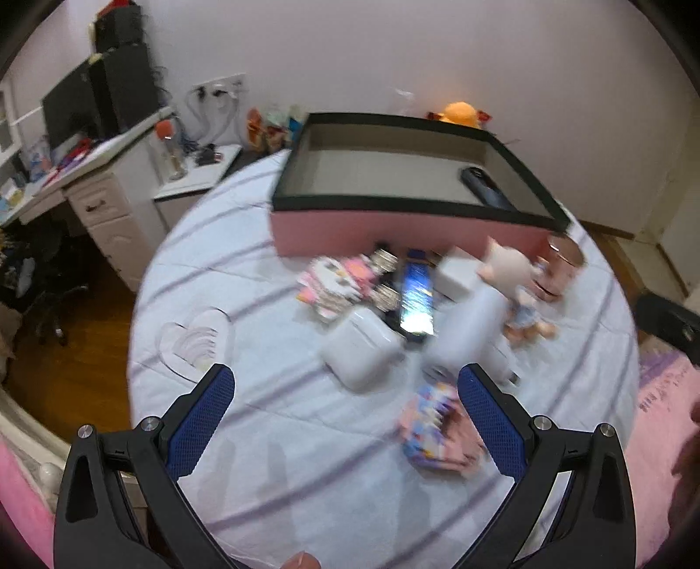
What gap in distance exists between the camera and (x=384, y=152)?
0.360 m

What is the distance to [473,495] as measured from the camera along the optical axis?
0.110 metres

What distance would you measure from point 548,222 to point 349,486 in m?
0.261

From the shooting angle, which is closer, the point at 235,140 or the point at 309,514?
the point at 309,514

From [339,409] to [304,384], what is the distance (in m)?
0.027

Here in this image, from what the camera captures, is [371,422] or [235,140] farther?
[235,140]

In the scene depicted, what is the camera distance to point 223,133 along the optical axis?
40.27 inches

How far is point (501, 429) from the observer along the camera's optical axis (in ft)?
0.226

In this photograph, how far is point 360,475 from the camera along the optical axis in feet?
0.409

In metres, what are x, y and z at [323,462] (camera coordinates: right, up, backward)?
(-0.011, -0.098, -0.129)

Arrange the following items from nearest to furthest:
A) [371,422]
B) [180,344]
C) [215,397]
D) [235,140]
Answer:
1. [215,397]
2. [371,422]
3. [180,344]
4. [235,140]

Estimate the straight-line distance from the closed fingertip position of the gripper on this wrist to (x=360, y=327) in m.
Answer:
0.033

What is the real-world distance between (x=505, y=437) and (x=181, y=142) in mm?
1444

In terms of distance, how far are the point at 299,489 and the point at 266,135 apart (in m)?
1.160

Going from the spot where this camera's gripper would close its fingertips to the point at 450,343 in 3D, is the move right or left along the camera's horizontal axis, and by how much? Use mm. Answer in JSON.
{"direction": "right", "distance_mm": 60}

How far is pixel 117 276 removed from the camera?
1181mm

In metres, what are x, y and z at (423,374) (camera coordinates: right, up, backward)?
(0.053, -0.056, -0.165)

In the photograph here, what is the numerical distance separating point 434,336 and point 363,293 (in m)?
0.060

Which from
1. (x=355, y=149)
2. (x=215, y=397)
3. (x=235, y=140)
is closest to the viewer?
(x=215, y=397)

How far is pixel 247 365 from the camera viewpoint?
166 mm

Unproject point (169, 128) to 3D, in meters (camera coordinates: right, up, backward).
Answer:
(-0.658, 0.602, -0.727)

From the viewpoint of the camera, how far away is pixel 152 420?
6.3 cm

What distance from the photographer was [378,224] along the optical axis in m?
0.205

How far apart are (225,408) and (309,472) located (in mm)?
68

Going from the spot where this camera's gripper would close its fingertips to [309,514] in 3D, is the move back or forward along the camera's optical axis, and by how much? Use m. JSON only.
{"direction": "back", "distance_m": 0.022}

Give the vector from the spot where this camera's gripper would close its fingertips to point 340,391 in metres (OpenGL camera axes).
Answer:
(-0.002, -0.029, -0.027)
